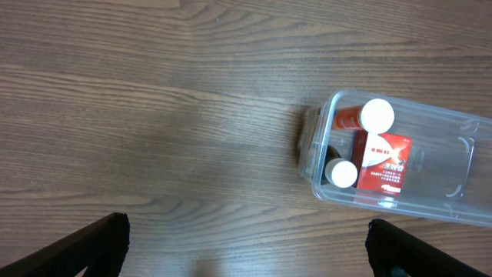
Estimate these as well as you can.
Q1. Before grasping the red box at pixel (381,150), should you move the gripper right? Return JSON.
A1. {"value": true}

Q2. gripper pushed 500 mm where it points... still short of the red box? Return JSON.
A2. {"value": false}

